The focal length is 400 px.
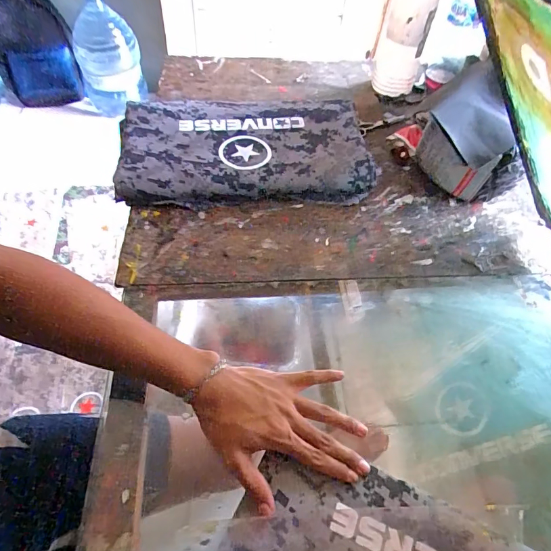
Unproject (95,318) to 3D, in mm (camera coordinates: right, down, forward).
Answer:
(-166, 39, 373)

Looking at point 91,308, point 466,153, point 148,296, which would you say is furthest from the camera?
point 466,153

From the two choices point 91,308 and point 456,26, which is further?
point 456,26

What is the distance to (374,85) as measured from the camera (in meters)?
0.787

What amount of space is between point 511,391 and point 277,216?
1.204ft

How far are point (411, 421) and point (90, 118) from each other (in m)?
1.594

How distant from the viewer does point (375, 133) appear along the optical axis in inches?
28.13

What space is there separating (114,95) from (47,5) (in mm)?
346

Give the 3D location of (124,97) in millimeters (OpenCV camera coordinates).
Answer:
(-623, -736, 1654)

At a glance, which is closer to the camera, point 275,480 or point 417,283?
point 275,480

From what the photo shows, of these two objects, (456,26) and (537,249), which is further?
(456,26)

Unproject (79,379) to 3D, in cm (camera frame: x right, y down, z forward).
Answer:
(-50.8, 26.9, 105.3)

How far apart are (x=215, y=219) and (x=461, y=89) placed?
1.313 feet

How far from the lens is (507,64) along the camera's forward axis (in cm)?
35.8

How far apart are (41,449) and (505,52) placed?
1.977 ft

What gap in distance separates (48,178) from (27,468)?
1.654 metres

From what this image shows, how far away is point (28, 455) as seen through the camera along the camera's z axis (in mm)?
430

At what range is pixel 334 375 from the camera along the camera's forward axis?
436mm

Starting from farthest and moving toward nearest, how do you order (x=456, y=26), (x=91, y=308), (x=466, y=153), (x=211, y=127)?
(x=456, y=26)
(x=211, y=127)
(x=466, y=153)
(x=91, y=308)

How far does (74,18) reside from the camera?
4.750ft

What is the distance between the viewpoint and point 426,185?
0.633m

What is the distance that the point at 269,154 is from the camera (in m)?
0.597

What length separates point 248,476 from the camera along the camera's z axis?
14.24 inches
